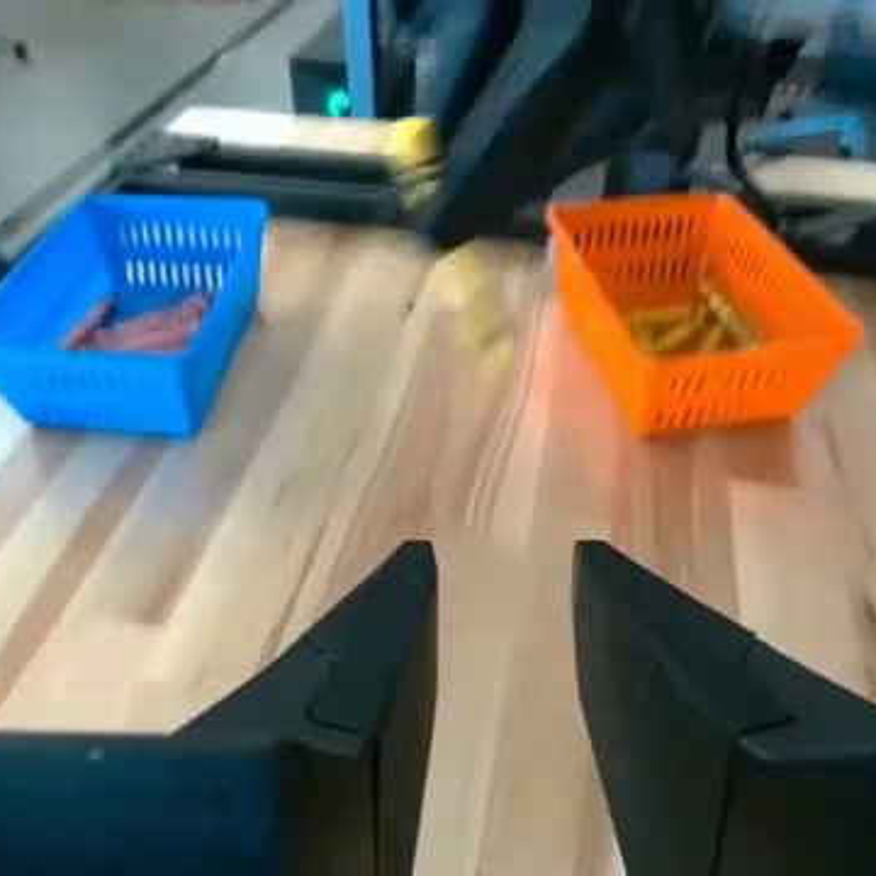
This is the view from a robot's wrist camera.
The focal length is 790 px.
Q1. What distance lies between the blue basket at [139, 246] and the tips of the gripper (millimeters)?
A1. roughly 427 mm

